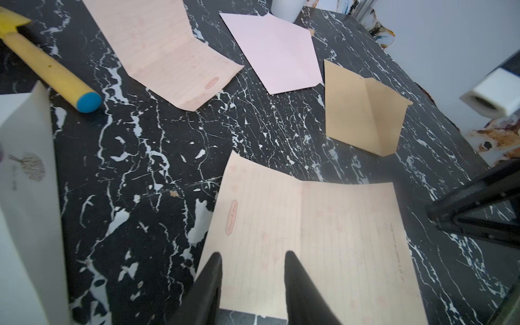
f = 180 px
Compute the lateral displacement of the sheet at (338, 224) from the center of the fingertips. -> That's 9.6 cm to the right.
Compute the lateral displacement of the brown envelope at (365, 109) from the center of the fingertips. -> That's 22.6 cm to the right.
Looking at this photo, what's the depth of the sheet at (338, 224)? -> That's 20.7 cm.
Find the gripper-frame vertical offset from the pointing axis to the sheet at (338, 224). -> You'd move 6.8 cm down.
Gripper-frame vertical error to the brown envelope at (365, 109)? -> Looks like 0.6 cm up.
